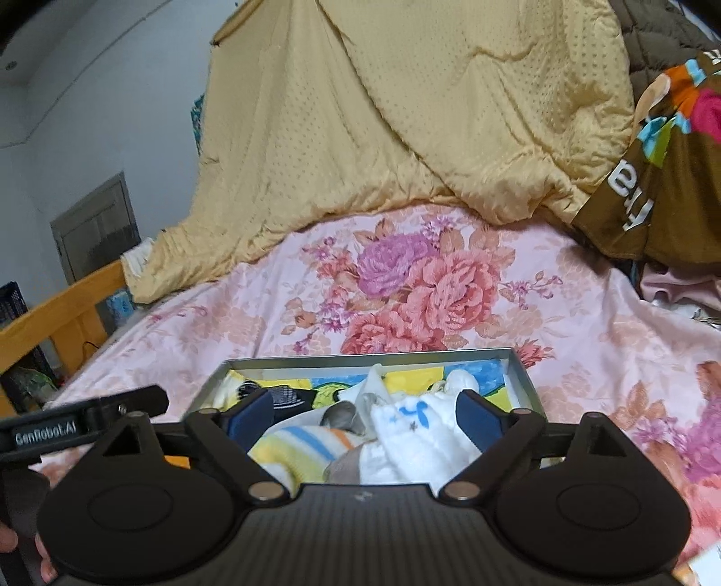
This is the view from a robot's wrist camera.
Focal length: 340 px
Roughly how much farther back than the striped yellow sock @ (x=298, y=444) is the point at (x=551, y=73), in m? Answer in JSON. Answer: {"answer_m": 0.291}
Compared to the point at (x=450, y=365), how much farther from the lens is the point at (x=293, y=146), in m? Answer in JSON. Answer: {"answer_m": 0.310}
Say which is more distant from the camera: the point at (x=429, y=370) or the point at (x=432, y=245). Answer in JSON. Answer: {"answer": "point at (x=432, y=245)"}
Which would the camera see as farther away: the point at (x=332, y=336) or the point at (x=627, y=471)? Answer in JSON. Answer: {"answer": "point at (x=332, y=336)"}
